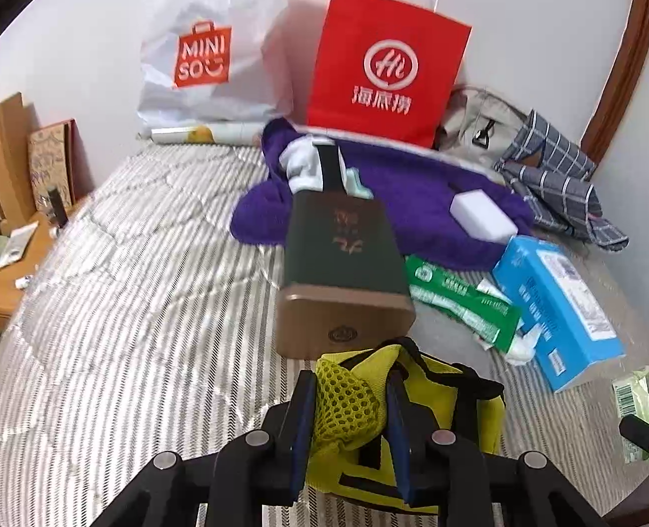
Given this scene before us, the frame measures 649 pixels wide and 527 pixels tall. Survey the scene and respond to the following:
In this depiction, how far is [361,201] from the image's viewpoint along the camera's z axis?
0.806 ft

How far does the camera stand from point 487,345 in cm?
22.9

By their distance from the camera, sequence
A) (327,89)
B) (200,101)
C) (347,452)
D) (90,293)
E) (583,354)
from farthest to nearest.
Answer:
(327,89) > (200,101) > (90,293) > (583,354) > (347,452)

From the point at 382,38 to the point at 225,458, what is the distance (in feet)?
1.712

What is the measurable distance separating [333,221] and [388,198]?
7.44 inches

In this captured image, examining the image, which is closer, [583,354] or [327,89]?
[583,354]

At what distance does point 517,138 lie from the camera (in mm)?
455

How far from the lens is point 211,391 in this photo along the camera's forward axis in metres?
0.175

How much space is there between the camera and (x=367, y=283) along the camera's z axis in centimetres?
17.6

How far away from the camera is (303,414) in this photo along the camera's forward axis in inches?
3.28

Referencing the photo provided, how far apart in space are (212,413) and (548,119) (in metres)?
0.869

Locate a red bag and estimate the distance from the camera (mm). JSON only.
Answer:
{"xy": [384, 65], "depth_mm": 409}

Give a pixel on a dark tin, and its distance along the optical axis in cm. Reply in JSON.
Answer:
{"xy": [344, 274], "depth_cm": 17.8}

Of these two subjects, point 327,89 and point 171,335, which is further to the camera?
point 327,89

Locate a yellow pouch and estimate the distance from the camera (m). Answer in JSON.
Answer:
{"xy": [354, 404], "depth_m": 0.096}

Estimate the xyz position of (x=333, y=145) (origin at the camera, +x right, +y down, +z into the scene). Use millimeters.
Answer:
(8, -129, 318)

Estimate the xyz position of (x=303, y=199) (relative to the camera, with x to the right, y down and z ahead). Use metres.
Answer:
(-0.016, -0.050, 0.236)

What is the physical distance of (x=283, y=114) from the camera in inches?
18.31

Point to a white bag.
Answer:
(204, 55)

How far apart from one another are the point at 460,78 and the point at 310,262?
0.592 m

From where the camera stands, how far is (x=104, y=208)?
294mm

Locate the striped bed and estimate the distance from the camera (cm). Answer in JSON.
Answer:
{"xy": [129, 304], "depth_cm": 21.0}
